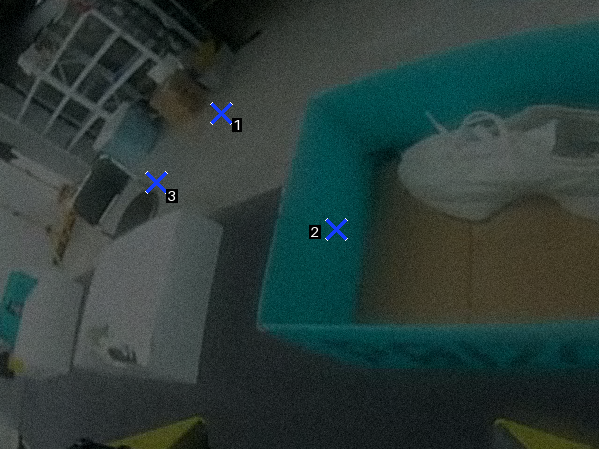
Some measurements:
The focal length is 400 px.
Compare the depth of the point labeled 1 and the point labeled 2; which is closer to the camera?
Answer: point labeled 2
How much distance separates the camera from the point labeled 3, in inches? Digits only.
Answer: 124.0
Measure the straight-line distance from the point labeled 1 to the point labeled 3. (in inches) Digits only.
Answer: 31.1
